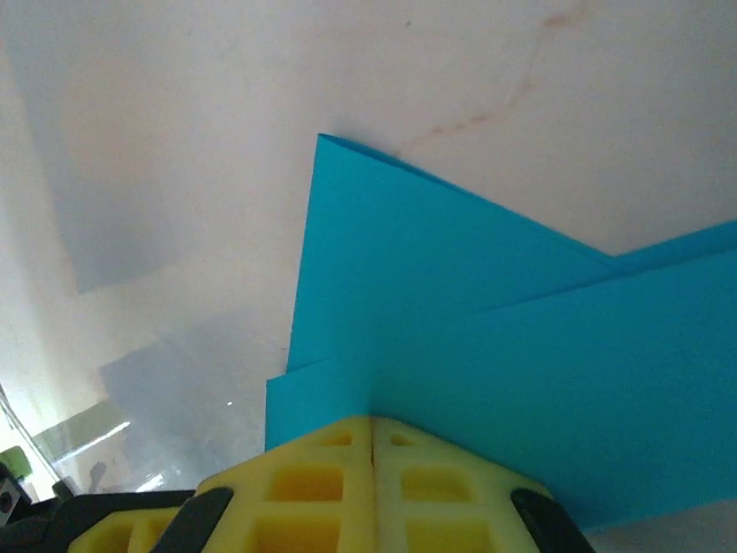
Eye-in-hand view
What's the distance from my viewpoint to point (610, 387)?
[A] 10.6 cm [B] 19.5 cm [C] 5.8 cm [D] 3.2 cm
C

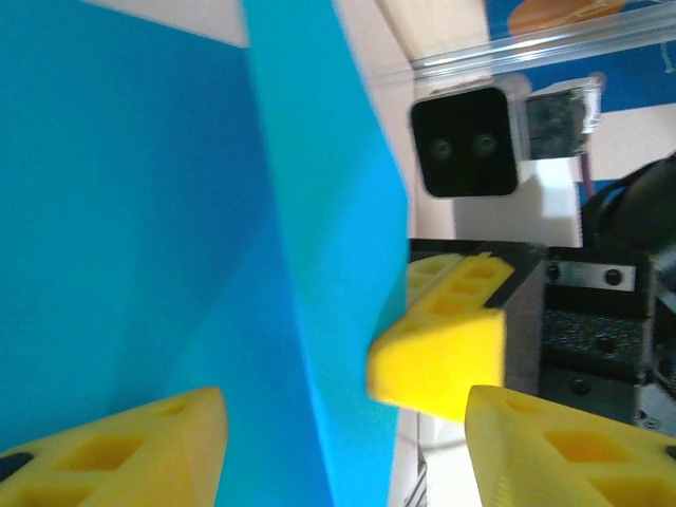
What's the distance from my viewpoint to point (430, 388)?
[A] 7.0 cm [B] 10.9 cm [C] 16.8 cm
B

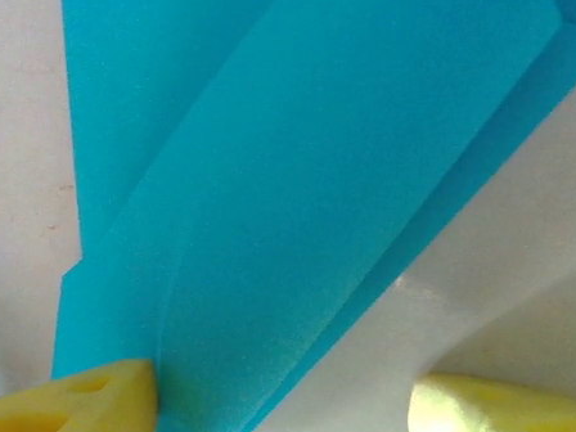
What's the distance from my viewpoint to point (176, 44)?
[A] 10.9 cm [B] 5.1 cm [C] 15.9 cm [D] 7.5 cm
D

